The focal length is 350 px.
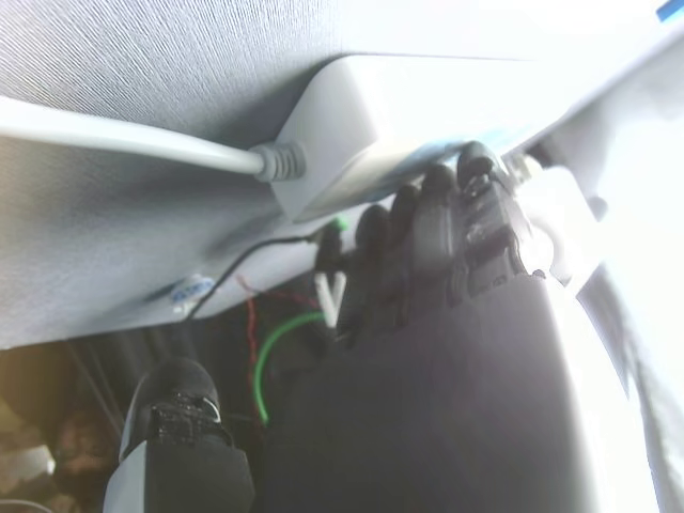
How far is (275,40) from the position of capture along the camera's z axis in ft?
0.315

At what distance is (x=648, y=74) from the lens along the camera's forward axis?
0.369 metres

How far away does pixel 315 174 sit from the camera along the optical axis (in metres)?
0.130

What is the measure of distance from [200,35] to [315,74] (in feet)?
0.145

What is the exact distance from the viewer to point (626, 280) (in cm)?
50.4

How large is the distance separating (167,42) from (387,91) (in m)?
0.064

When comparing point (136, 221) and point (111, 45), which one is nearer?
point (111, 45)

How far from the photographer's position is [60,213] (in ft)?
0.405

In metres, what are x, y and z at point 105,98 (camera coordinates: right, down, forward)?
(-0.065, -0.043, 0.086)

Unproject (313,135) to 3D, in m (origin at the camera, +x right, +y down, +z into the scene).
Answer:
(-0.019, -0.049, 0.126)

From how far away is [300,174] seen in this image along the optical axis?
0.134 meters

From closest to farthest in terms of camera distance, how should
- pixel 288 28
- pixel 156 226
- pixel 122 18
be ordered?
pixel 122 18 < pixel 288 28 < pixel 156 226

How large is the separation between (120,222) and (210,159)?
3.02 inches

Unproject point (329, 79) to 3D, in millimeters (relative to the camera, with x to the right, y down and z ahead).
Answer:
(-12, -63, 115)

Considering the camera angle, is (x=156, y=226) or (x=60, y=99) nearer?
(x=60, y=99)

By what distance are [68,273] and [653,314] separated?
0.636m

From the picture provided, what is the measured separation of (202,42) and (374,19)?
2.07 inches

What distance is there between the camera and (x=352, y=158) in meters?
0.116

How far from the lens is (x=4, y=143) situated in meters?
0.083

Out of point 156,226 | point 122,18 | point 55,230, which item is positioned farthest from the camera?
point 156,226

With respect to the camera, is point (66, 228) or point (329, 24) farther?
point (66, 228)

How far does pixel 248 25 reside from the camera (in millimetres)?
87

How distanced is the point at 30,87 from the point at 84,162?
35 mm
